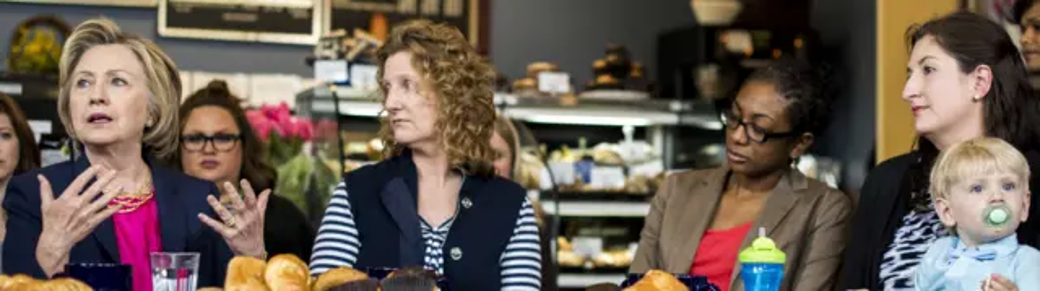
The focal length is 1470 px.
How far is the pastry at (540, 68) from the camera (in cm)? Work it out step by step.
Opposite edges: (525, 73), (558, 64)
True span: about 17.7 cm
Span in the image = sqrt((558 - 525)^2 + (73 - 64)^2) = 34 px
Depth = focal length * true span / span in the image = 1470 * 17.7 / 34 = 765.3 cm
